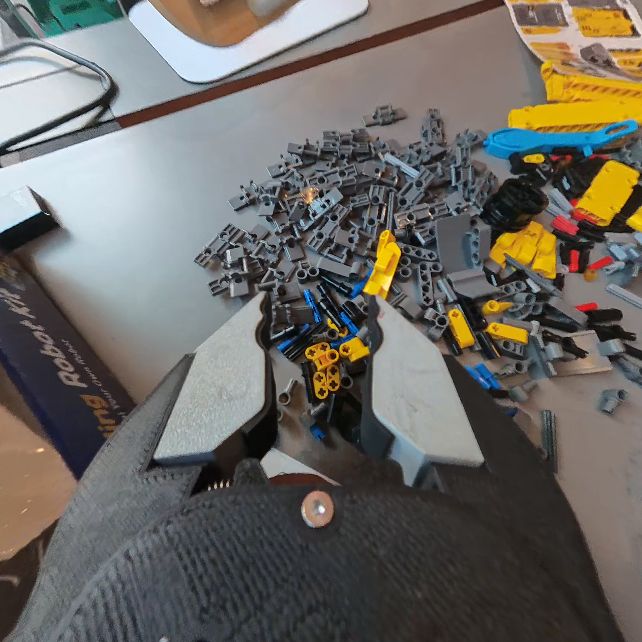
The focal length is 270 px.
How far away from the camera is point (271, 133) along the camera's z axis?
233mm

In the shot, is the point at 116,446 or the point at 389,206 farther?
the point at 389,206

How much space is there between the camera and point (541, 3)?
28.7 centimetres

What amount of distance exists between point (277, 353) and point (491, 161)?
0.227 m

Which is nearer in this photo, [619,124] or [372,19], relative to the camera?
[619,124]

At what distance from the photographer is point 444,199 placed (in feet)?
0.630

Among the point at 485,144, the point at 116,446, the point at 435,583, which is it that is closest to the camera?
the point at 435,583

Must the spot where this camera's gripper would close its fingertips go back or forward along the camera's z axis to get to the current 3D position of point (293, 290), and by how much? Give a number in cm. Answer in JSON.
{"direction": "forward", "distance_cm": 2.2}

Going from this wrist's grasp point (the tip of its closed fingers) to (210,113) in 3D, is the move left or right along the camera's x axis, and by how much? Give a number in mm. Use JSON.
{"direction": "left", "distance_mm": 100}

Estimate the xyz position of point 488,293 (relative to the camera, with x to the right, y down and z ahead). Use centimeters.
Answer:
(10.2, -1.7, 16.3)

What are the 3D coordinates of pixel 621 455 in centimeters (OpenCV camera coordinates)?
(16.0, 7.2, 14.4)

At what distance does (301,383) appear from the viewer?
16.1 centimetres

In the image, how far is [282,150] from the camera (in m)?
0.226

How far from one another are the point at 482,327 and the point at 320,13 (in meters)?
0.367

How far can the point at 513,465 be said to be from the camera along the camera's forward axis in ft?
0.198

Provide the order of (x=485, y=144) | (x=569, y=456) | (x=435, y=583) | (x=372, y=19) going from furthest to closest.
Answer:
(x=372, y=19) → (x=485, y=144) → (x=569, y=456) → (x=435, y=583)

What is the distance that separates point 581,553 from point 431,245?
0.173 meters

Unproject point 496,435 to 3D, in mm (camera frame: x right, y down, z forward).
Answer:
(43, 28, 67)

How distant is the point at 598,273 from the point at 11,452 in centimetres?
31.9

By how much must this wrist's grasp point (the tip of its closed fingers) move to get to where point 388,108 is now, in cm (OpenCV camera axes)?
(5.8, -16.6, 7.6)

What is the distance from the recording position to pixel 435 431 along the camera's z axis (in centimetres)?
6.8

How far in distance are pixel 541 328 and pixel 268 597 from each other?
198 mm

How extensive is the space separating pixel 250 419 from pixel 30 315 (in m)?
0.154

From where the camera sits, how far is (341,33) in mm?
280

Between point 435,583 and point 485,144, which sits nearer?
point 435,583

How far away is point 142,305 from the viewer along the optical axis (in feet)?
0.591

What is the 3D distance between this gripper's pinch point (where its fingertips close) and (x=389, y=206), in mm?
91
